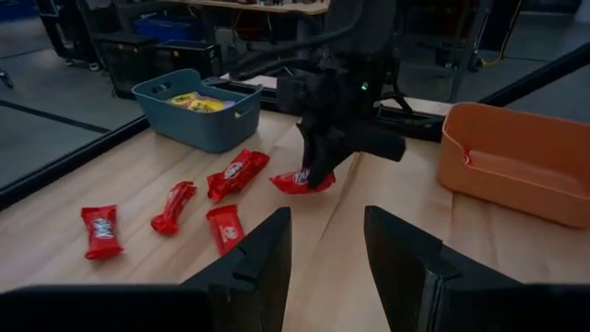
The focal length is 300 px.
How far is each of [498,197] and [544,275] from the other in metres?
0.101

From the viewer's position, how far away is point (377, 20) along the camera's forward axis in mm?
255

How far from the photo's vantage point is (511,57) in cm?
365.5

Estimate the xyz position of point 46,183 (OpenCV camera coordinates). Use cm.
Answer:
(-35.3, 2.1, 41.6)

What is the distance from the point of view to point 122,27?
2917mm

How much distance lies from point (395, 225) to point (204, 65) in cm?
244.5

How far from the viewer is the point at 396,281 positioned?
78mm

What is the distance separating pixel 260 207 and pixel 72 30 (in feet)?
13.089

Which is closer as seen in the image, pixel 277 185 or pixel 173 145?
pixel 277 185

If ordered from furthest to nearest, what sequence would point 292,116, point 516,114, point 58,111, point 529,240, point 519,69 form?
point 519,69
point 58,111
point 292,116
point 516,114
point 529,240

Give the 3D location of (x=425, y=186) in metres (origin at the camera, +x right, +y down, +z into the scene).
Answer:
(0.179, 0.025, 0.414)

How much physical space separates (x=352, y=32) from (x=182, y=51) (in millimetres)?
2331

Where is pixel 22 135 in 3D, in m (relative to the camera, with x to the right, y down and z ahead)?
(-2.037, -0.248, 2.192)

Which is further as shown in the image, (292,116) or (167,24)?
(167,24)

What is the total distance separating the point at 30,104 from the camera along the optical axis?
2630 mm

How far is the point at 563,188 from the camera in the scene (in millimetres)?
401

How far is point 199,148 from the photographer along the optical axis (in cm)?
48.8

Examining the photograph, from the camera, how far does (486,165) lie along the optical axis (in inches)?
17.56

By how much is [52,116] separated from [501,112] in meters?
3.085

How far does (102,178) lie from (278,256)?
0.451 metres

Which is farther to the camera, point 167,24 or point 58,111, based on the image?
point 167,24

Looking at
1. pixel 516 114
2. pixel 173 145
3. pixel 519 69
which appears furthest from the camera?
pixel 519 69

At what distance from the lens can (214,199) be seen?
1.265ft
